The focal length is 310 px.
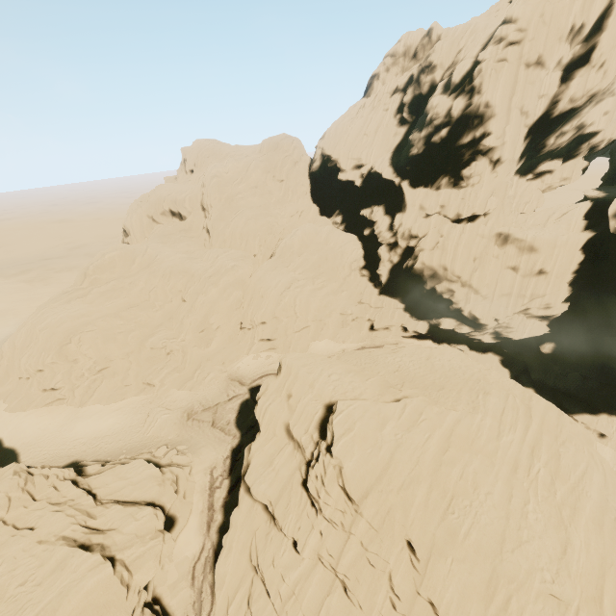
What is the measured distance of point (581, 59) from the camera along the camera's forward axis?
101ft

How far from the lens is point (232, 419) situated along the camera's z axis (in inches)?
1391

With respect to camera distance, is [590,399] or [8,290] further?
[8,290]

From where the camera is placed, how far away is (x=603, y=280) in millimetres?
34625

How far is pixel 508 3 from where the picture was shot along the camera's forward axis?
4453 cm

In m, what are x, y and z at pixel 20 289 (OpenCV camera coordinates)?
(-58.33, -3.81, 62.53)

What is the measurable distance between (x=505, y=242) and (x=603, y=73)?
1742 cm

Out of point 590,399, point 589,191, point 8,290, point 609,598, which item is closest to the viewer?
point 609,598

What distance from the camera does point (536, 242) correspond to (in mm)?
35000

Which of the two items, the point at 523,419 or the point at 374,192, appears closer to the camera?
the point at 523,419

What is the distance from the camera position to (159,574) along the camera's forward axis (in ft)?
71.5

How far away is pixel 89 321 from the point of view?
37406 mm

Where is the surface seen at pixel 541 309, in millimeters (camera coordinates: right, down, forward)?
(28323, 175, 37375)

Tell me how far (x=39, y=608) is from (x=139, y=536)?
4412 millimetres

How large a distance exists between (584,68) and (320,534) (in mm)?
47249

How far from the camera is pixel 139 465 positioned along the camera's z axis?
76.0 ft

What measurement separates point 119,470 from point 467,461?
80.5 ft

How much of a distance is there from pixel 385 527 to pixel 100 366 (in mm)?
36292

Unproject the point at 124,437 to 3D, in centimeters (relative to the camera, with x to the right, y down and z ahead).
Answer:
(-2056, 1451, 3453)

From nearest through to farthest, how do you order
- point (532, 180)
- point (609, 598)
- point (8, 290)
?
point (609, 598)
point (532, 180)
point (8, 290)

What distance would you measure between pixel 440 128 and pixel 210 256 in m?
34.9

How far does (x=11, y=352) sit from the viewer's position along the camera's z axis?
124 feet

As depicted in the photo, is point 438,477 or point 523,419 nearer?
point 438,477
